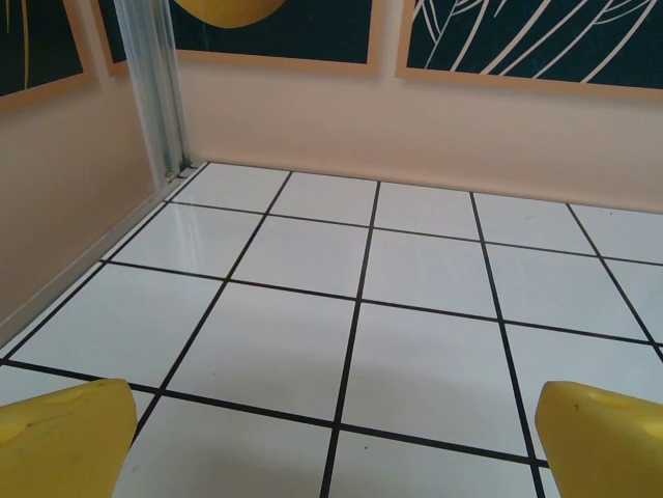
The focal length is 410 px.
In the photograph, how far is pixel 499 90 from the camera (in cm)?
42.2

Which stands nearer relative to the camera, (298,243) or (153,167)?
(298,243)

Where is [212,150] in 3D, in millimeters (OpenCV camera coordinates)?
(-147, -126, 514)

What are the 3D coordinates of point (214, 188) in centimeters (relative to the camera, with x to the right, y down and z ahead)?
(-12.2, -6.7, 43.6)

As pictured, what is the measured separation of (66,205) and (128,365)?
0.642ft

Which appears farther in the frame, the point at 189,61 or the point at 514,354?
the point at 189,61

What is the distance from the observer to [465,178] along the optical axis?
473 millimetres

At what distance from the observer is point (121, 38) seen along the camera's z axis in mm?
410

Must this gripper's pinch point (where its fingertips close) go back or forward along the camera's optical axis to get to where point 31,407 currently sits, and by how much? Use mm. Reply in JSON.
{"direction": "back", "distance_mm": 18}

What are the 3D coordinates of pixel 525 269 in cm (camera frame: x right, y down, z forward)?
(16.3, 1.5, 33.8)

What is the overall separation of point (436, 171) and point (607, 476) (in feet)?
1.417

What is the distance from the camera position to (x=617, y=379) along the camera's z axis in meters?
0.248

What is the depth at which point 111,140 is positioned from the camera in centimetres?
40.8

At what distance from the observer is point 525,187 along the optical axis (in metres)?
0.465

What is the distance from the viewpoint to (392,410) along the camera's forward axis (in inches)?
8.88

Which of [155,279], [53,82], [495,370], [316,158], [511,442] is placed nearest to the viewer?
[511,442]

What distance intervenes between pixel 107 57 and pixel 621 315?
1.646 feet

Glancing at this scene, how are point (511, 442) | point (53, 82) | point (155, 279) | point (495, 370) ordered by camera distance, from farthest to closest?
point (53, 82), point (155, 279), point (495, 370), point (511, 442)

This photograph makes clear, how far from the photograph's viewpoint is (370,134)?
469 mm

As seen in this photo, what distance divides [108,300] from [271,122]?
28.4 cm

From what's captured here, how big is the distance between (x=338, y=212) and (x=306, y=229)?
4.6 cm

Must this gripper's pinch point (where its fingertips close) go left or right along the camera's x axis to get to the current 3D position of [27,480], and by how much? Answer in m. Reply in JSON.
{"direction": "left", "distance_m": 0.048}

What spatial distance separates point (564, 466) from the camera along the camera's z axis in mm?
84

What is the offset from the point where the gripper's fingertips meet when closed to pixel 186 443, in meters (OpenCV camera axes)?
(-0.073, 0.063, 0.112)

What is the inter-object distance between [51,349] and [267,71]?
34.8 cm

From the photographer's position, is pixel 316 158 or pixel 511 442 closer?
pixel 511 442

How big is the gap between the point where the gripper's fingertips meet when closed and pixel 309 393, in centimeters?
14.7
